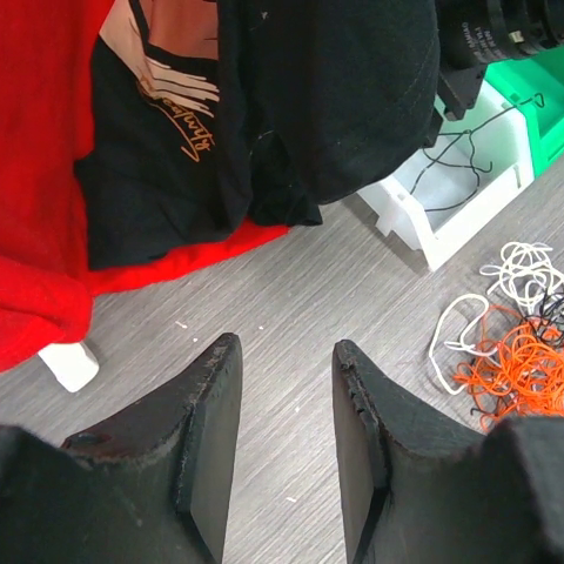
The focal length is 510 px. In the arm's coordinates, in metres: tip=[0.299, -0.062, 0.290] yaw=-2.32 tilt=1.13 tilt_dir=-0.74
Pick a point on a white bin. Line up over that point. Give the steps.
White bin: pixel (436, 232)
Going straight down, the gripper lands at: (296, 393)
Offset right in the image ≈ 0.114 m
Offset up in the image ≈ 0.123 m
Image right, in the arm's axes = (cos(yaw), sin(yaw)) = (cos(-2.32), sin(-2.32)) = (-0.681, -0.732)
Image up, in the arm's axes = (-sin(yaw), cos(yaw)) = (0.732, -0.681)
Move = offset right × image right + offset up × image up = 0.114 × (-0.681, -0.732) + 0.123 × (0.732, -0.681) = (0.012, -0.167) m
Goal = tip + move = (0.299, -0.062) + (0.012, -0.167) = (0.311, -0.229) m
Distance to move = √(0.012² + (-0.167)²) = 0.167 m
Already lined up (within 0.02 m)? 0.167 ≥ 0.02, so no
